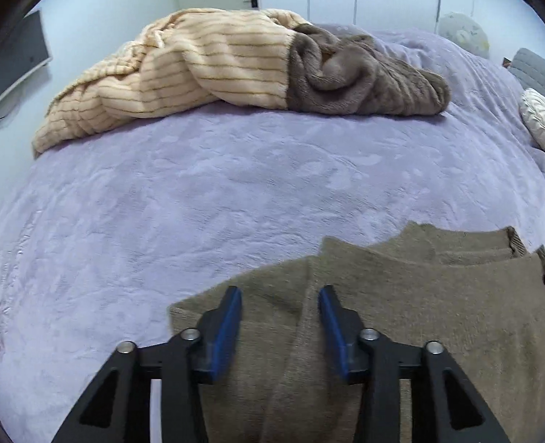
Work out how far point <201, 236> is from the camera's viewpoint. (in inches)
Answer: Approx. 6.5 in
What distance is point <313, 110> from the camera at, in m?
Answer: Approx. 0.272 m
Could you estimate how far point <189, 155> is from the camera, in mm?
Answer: Approx. 233 mm
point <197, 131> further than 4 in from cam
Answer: Yes
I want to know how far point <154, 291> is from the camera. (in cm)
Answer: Approx. 13.7 cm
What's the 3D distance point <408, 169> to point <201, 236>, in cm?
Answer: Approx. 22.1 cm
